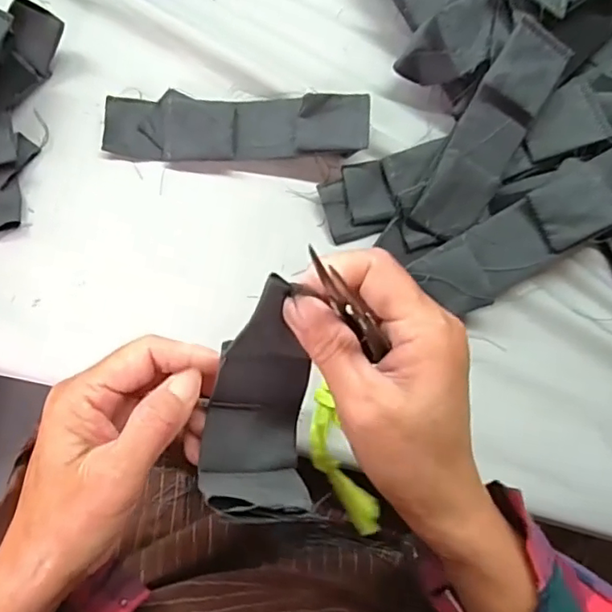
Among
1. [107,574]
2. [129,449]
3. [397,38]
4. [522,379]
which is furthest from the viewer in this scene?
[397,38]

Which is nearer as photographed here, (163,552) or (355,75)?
(163,552)

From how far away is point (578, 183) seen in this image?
38.9 centimetres

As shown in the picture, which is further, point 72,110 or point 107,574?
point 72,110

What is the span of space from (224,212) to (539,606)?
0.302 m

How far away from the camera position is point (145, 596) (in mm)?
333

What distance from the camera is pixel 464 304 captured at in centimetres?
39.0

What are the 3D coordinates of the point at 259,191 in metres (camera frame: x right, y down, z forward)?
(-0.037, -0.084, 0.411)

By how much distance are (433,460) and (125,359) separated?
0.451ft

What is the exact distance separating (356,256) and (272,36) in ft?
0.953

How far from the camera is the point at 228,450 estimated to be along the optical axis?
0.852ft

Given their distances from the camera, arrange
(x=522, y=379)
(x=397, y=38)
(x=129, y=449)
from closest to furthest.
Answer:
(x=129, y=449) → (x=522, y=379) → (x=397, y=38)

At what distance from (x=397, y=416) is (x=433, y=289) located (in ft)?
0.609

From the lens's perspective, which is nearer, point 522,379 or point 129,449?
point 129,449

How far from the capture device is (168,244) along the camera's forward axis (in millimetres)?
408

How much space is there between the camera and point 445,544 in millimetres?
240

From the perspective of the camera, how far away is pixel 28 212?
1.306 ft

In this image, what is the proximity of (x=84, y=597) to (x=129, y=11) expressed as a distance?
43.7 cm

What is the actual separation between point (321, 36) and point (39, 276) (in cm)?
29.0

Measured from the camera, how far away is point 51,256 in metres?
0.396

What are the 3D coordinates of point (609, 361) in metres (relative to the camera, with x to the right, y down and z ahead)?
(0.200, 0.037, 0.391)

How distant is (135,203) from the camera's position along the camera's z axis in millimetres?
409

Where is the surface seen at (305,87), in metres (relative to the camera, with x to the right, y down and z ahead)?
(-0.003, -0.169, 0.435)
